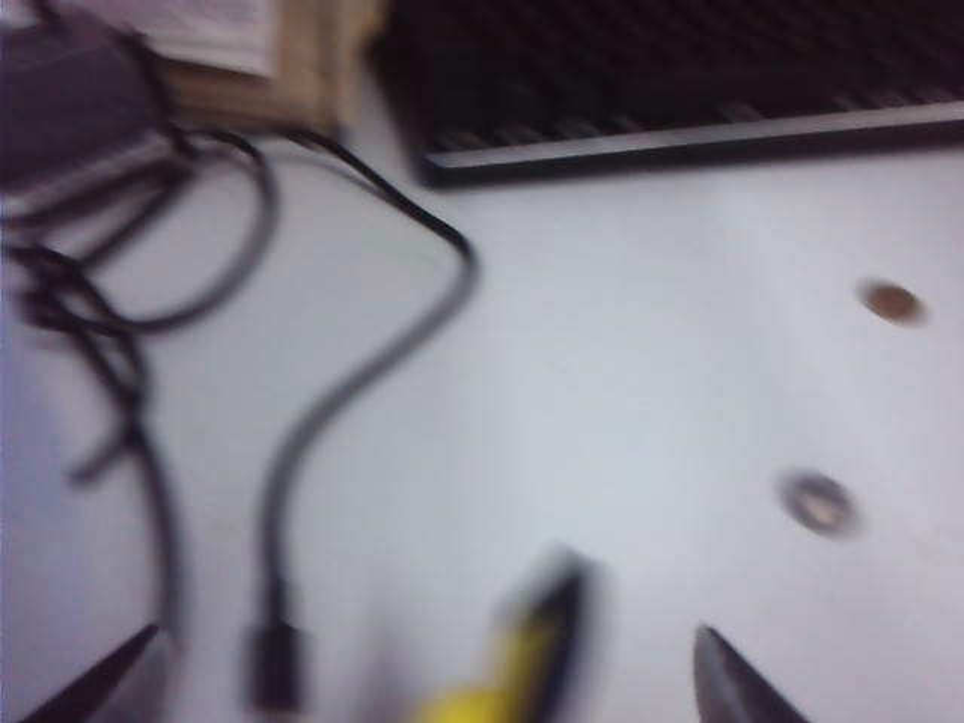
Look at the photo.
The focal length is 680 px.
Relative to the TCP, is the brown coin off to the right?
Yes
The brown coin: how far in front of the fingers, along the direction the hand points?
16 cm
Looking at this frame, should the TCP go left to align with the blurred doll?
No
